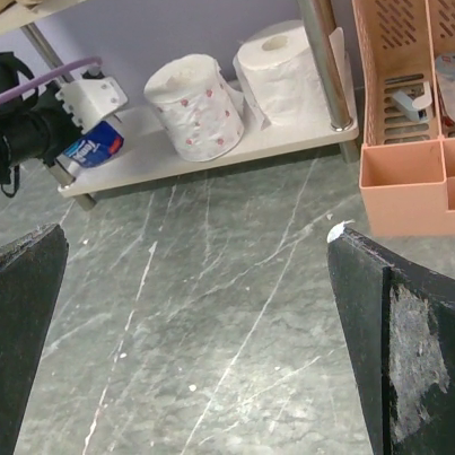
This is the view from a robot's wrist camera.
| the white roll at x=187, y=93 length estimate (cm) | 15.0 |
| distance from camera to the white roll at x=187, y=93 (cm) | 57.5 |
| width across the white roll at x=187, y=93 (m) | 0.101 |
